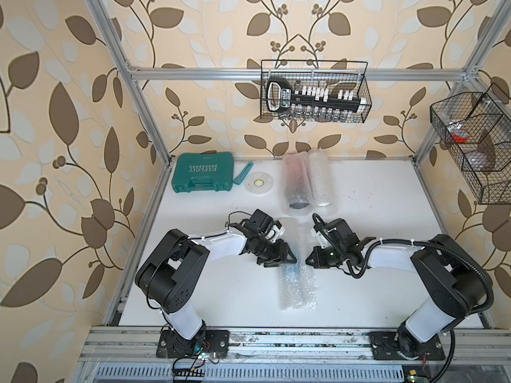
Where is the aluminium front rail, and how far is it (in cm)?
(102, 345), 77.0 cm
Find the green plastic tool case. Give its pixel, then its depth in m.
(215, 171), 1.119 m
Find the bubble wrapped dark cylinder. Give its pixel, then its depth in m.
(299, 188), 0.995 m
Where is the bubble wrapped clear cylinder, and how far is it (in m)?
(320, 180), 1.049 m
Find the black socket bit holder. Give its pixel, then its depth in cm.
(280, 95), 85.7 cm
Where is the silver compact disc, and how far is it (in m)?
(259, 182), 1.141 m
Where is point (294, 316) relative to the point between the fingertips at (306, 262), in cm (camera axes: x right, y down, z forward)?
-4.9, 13.5, -10.5
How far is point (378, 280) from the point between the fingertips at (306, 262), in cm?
24.2
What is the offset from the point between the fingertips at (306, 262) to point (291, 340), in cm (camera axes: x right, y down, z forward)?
-5.9, 18.3, -15.1
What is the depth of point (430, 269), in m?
0.476
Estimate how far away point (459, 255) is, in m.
0.496
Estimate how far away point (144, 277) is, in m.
0.482
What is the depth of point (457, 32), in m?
0.839
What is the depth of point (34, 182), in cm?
60.4
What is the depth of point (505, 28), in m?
0.796
